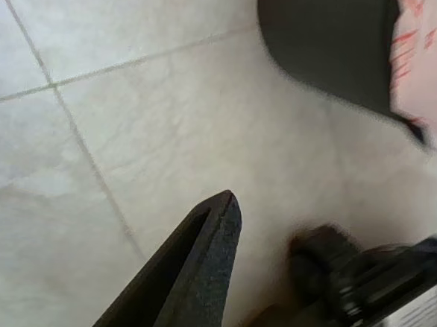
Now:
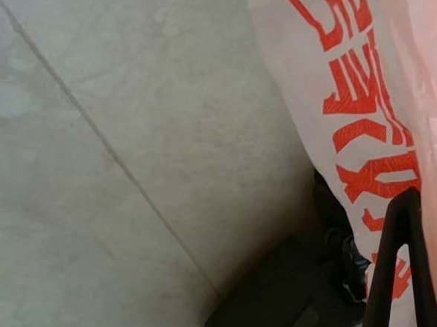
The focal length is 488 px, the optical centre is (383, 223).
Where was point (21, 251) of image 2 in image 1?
[36, 323]
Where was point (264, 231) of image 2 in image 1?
[246, 306]
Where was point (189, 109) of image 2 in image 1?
[192, 193]
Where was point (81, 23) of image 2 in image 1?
[119, 125]
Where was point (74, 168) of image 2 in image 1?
[94, 243]
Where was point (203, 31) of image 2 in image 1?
[207, 132]
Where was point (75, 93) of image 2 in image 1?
[106, 179]
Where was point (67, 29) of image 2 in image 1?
[108, 129]
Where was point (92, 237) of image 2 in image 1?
[98, 310]
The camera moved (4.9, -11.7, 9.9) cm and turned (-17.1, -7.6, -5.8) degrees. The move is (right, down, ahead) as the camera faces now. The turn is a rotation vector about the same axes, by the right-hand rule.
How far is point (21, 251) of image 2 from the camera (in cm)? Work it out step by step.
Same point in image 1: (36, 323)
Lens distortion: small
With the camera's turn undone = (36, 323) rotated by (17.1, 7.6, 5.8) degrees = (127, 144)
Parallax in y = 144 - 251 = -107 px
Pixels from centre = 144 - 223 = -79 px
Depth = (focal length · move down - pixels from centre · move ahead) / parallax = (488 · (-11.7) - (-79) · 9.9) / (-107) = (-5709.6 - (-782.1)) / (-107) = -4927.5 / (-107) = 46.1 cm
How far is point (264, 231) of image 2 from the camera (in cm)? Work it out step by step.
Same point in image 1: (246, 306)
Lens distortion: small
With the camera's turn undone = (246, 306) rotated by (17.1, 7.6, 5.8) degrees = (314, 148)
Parallax in y = 148 - 231 = -83 px
Pixels from centre = 148 - 223 = -75 px
Depth = (focal length · move down - pixels from centre · move ahead) / parallax = (488 · (-11.7) - (-75) · 9.9) / (-83) = (-5709.6 - (-742.5)) / (-83) = -4967.1 / (-83) = 59.8 cm
